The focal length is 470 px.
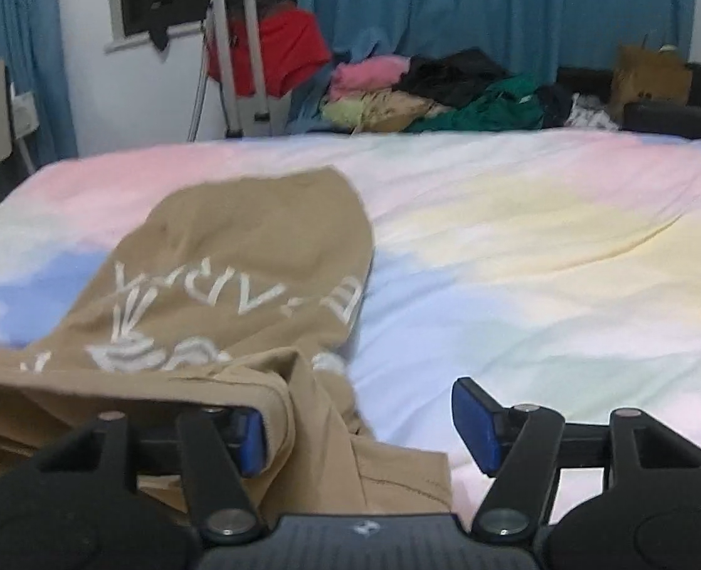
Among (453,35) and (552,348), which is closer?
(552,348)

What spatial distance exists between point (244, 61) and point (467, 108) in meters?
0.686

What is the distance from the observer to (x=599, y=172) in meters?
0.550

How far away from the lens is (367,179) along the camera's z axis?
563mm

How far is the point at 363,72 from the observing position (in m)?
1.391

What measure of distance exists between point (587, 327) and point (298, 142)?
52.7 centimetres

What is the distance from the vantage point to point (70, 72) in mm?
1579

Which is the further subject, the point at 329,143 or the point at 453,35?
the point at 453,35

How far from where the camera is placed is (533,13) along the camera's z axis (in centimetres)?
142.9

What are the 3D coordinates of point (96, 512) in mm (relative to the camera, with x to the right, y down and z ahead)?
(-37, 33, 54)

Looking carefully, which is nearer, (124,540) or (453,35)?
(124,540)

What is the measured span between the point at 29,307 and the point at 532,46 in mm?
1762

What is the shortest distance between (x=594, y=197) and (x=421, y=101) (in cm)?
90.5

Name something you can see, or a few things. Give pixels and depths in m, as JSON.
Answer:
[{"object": "pastel bed", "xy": [580, 239], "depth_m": 0.424}]

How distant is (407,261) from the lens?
1.329 feet

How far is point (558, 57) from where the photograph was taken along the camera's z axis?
148.1cm

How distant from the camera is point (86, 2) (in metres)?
1.437

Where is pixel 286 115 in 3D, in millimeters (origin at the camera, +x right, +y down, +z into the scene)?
(-213, -554, 1445)
